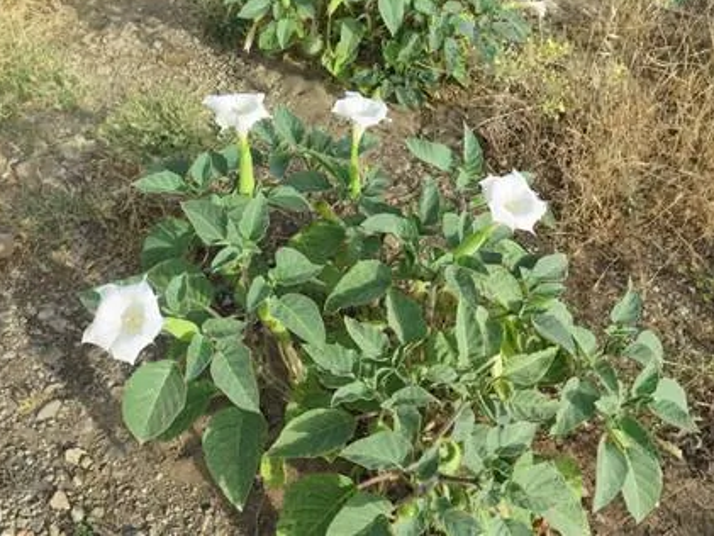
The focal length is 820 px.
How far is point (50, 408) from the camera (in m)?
1.95
